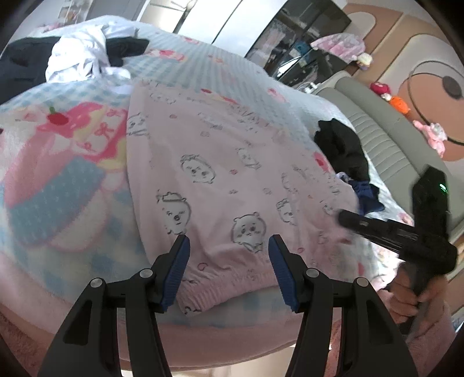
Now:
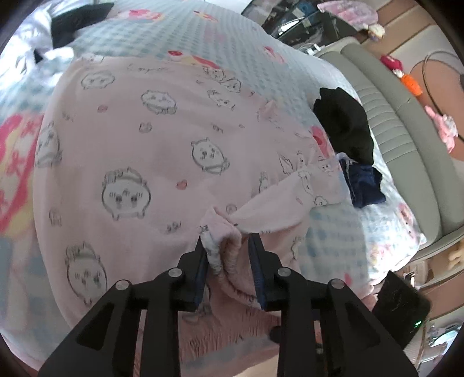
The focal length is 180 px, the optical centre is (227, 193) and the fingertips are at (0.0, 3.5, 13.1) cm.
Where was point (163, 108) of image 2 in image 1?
[214, 125]
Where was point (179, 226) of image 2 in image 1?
[237, 192]
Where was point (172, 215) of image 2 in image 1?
[231, 186]
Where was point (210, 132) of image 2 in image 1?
[244, 144]
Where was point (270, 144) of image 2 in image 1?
[285, 159]
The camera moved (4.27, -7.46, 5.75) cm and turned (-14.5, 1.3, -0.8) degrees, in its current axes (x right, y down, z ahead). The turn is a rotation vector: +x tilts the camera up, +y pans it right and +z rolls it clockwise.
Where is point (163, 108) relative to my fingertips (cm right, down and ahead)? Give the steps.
Same point in image 1: (214, 125)
Lens distortion: too large to triangulate
Estimated depth ≈ 16.9 cm
Right of the camera ≈ -6.8 cm
Down from the camera ≈ -9.2 cm
From the fingertips = (right, down, depth) - fingertips = (-6.8, -9.2, 16.9) - (0.0, 3.5, 13.1) = (-6.8, -12.7, 3.8) cm
Between the fingers? no
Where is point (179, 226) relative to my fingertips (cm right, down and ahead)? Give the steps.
Same point in image 1: (237, 192)
Lens distortion: small
Without the rotation = (237, 192) rotated by (14.5, -1.3, 0.8) degrees = (233, 146)
Parallax in y = 146 - 226 = -80 px
Pixels from centre = 146 - 193 = -47 px
Depth = (focal length * move down - pixels from centre * move ahead) / parallax = (180 * (-7.46) - (-47) * 5.75) / (-80) = (-1342.8 - (-270.25)) / (-80) = -1072.55 / (-80) = 13.4 cm
Right of the camera ≈ -3.7 cm
Down from the camera ≈ 2.6 cm
From the fingertips = (right, down, depth) - fingertips = (-3.7, 2.6, 13.4) - (0.0, 3.5, 13.1) = (-3.7, -0.9, 0.3) cm
Between the fingers? maybe
